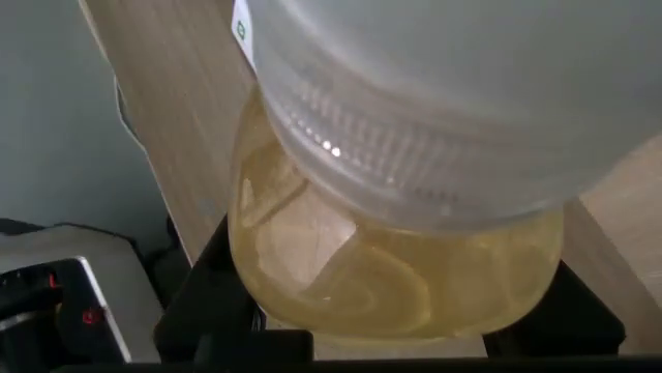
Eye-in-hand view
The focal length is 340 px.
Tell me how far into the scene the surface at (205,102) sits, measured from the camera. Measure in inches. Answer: The range from the camera to the surface at (205,102) is 14.7 inches.
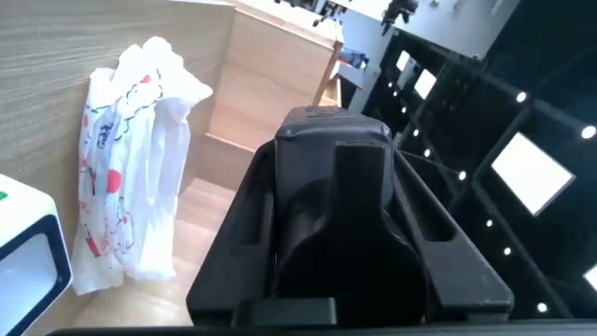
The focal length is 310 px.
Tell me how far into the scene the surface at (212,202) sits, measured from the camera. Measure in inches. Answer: The range from the camera to the surface at (212,202) is 31.9 inches.
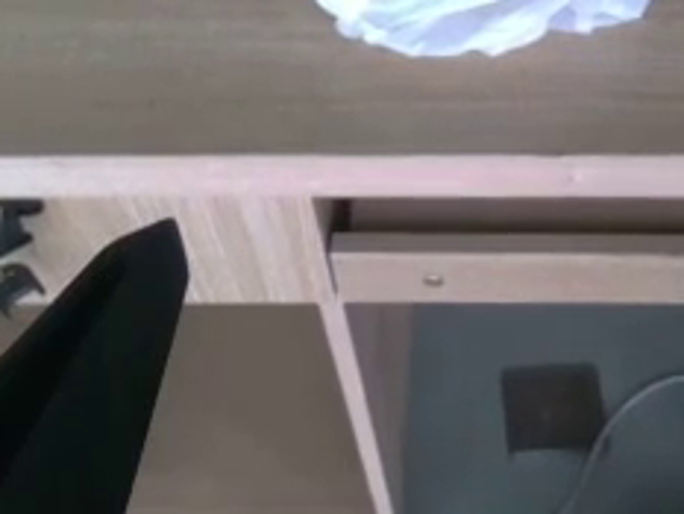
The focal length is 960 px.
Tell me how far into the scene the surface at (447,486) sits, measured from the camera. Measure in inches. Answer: The range from the camera to the surface at (447,486) is 41.4 inches.
